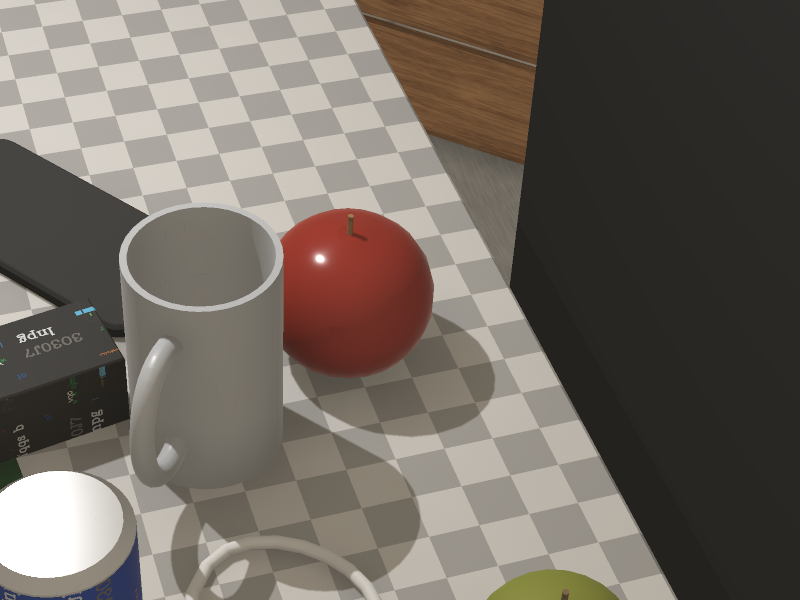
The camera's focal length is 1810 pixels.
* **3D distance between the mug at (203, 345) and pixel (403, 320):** 11 cm
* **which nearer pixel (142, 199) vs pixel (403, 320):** pixel (403, 320)
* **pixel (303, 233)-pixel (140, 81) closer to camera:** pixel (303, 233)
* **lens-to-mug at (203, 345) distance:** 72 cm
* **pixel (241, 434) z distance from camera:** 76 cm
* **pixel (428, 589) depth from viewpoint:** 75 cm
